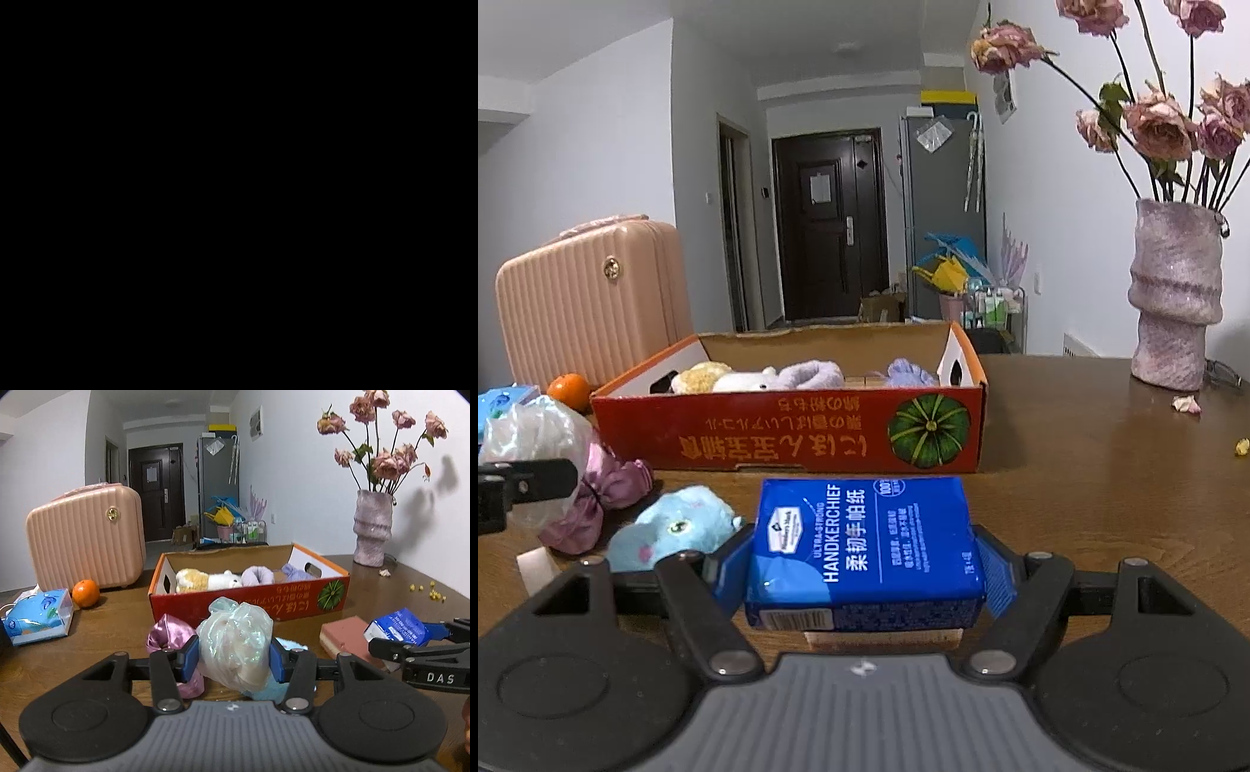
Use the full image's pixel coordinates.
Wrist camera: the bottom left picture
What's the range from the camera to the pink sponge @ x=343, y=632? 10.1 inches
Which is closest to the camera between the iridescent white scrunchie @ x=235, y=643 and the pink suitcase @ x=86, y=536? the iridescent white scrunchie
Find the real distance, not the image one, between the pink suitcase @ x=86, y=536 and the red cardboard box @ x=245, y=592. 14.6 inches
What's the distance from my viewpoint to the red cardboard box @ x=245, y=592? 12.0 inches
